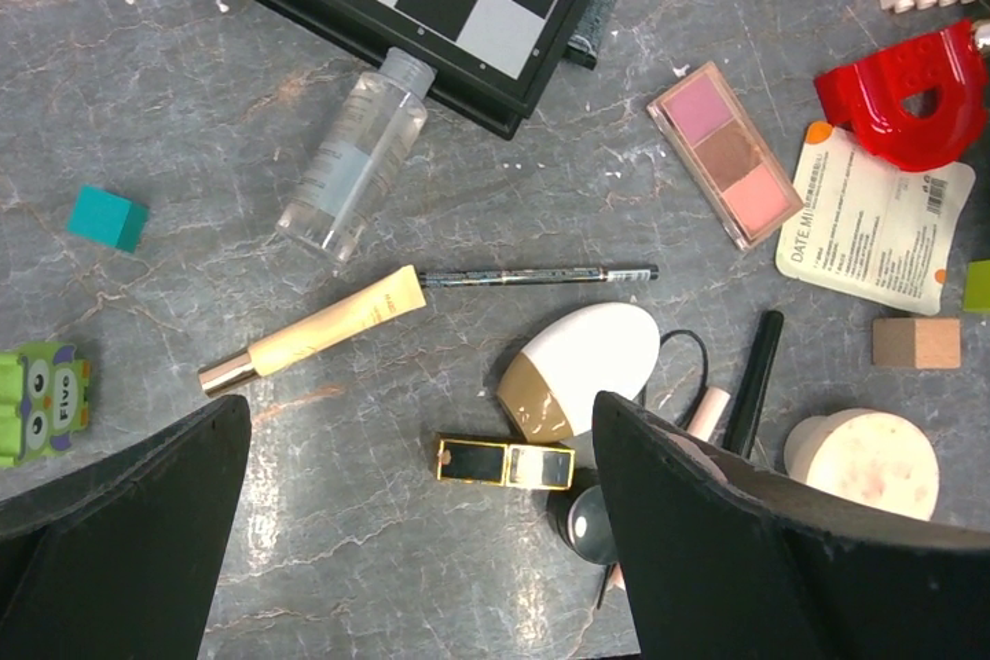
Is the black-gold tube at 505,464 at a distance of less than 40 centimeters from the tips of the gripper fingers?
Yes.

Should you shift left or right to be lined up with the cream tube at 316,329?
Left.

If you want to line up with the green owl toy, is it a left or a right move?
Left.

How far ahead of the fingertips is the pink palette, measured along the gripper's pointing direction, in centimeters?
22.2 centimeters.

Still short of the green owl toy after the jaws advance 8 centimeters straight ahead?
No.

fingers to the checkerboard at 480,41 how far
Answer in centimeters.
22.7 centimeters.

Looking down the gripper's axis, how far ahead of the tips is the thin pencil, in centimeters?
15.6 centimeters.

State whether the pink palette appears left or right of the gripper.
Right.

